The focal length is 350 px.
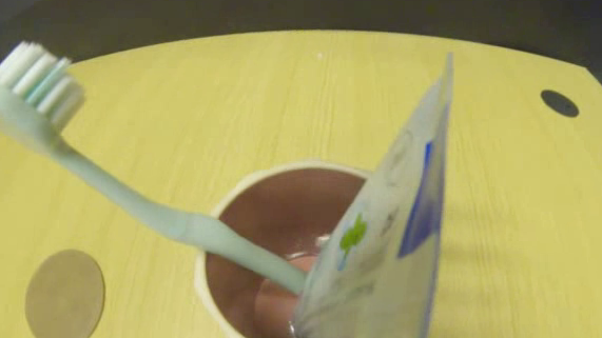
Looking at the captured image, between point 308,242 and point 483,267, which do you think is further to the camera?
point 483,267

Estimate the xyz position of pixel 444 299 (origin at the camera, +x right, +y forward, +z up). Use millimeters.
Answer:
(87, 177, -88)

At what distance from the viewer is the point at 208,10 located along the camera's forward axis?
0.400 meters

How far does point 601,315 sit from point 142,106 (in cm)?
46.3

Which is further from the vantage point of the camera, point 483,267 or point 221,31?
point 221,31

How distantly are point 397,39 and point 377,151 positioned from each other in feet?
0.748

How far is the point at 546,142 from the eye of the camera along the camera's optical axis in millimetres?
261

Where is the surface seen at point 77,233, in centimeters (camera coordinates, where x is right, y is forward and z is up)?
(-18.4, 22.8, -5.1)

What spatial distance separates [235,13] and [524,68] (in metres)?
0.380

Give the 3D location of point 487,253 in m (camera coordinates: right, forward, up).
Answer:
(0.125, 0.194, -0.060)

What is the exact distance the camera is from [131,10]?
38.5 centimetres

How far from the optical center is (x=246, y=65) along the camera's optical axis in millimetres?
360

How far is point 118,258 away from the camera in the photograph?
21.1 centimetres

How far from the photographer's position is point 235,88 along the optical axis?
0.328 m

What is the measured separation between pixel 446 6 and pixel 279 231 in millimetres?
397

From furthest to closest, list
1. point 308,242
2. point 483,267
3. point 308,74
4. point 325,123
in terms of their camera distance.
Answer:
point 308,74, point 325,123, point 483,267, point 308,242

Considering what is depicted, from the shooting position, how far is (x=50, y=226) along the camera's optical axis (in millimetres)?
234

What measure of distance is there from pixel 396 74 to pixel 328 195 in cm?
25.3

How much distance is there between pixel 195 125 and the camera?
11.59 inches

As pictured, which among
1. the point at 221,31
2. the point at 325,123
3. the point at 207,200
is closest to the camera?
the point at 207,200

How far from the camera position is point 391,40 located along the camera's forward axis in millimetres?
390

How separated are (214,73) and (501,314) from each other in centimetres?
36.5
